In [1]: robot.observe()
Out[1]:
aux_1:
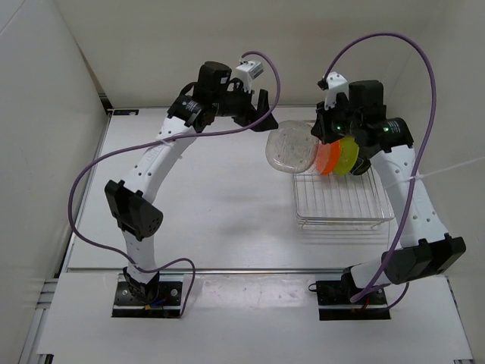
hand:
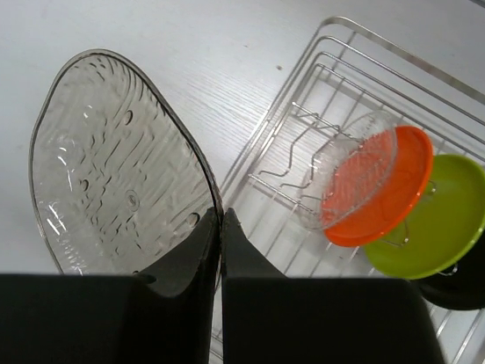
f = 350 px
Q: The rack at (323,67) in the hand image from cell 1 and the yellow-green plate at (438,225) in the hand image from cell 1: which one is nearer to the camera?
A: The yellow-green plate
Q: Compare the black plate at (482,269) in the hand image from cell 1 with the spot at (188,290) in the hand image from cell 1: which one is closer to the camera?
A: The spot at (188,290) in the hand image from cell 1
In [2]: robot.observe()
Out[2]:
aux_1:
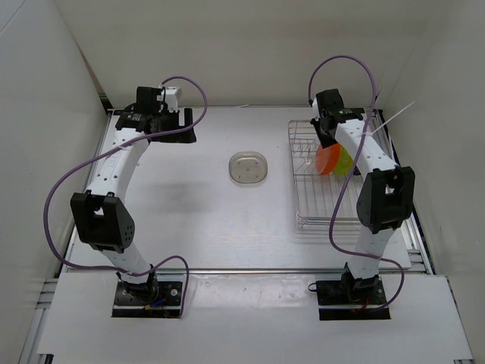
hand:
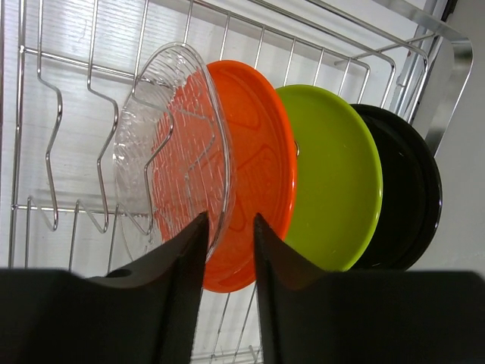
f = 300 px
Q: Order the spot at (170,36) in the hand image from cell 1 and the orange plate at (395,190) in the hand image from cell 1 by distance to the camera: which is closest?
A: The orange plate at (395,190) in the hand image from cell 1
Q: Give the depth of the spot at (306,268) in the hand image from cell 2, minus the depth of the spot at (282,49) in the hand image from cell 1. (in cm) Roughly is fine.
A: -39 cm
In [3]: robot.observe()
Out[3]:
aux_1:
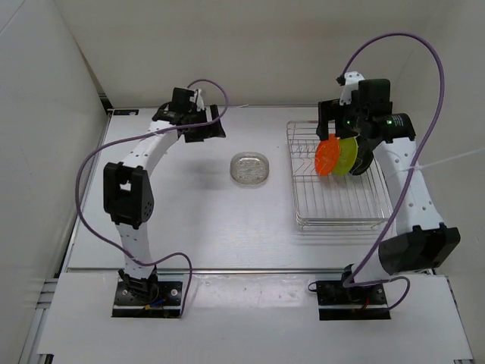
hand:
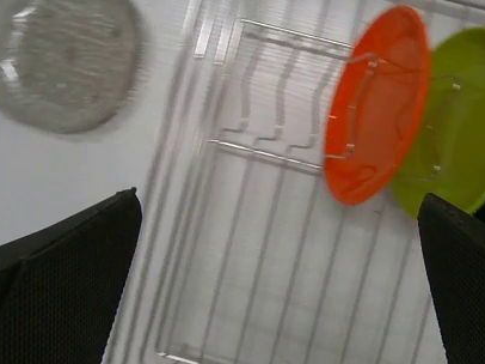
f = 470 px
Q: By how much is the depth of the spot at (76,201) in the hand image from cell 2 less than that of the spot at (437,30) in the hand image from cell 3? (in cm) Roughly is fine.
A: 16 cm
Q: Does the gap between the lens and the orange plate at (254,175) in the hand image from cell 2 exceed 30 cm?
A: No
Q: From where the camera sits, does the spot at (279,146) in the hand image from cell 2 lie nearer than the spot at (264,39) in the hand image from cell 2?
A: Yes
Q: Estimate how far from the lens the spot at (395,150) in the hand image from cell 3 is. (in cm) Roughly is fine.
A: Approx. 29 cm
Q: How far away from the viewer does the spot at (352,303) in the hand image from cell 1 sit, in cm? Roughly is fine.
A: Approx. 3 cm
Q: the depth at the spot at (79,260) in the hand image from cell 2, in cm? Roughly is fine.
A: Approx. 27 cm
